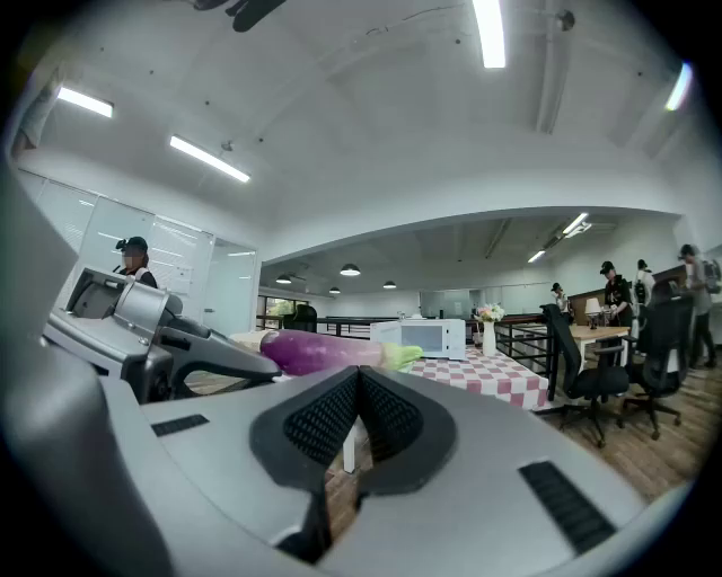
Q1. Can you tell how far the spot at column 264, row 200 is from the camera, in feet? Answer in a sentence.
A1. It's about 10.5 feet away.

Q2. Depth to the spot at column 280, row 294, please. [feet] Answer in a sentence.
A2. It's about 18.1 feet away.

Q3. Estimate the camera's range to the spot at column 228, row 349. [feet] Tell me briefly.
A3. Looks like 0.4 feet.

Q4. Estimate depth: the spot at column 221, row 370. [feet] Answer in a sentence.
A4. Its depth is about 0.3 feet.

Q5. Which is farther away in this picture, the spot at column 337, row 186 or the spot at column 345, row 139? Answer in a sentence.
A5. The spot at column 337, row 186 is farther.

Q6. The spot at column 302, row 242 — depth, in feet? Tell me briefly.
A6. Approximately 9.5 feet.

